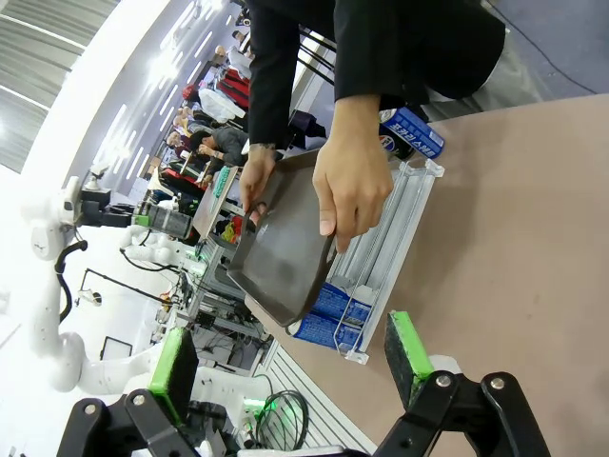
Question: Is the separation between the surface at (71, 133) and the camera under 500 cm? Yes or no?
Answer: yes

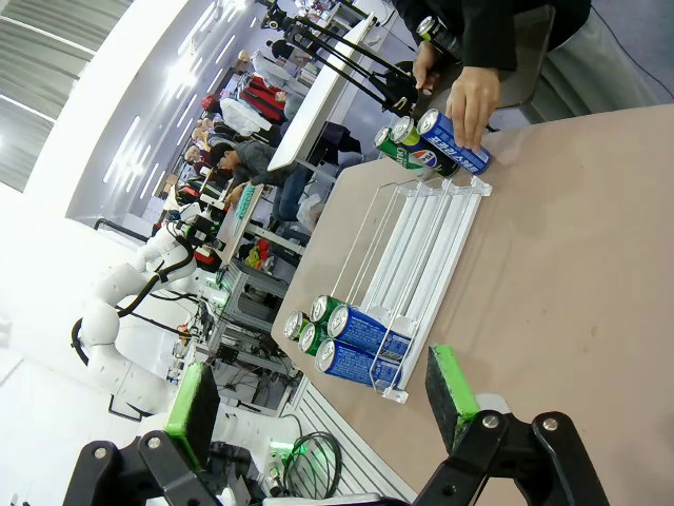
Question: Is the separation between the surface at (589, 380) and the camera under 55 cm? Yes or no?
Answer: yes

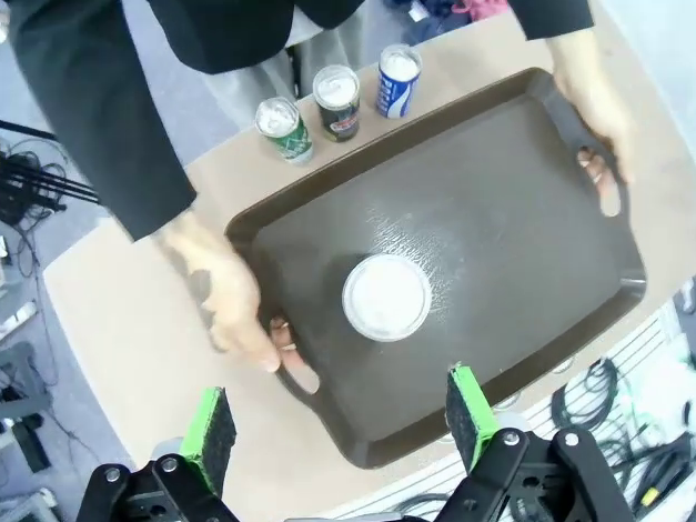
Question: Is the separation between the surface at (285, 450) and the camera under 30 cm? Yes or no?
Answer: no

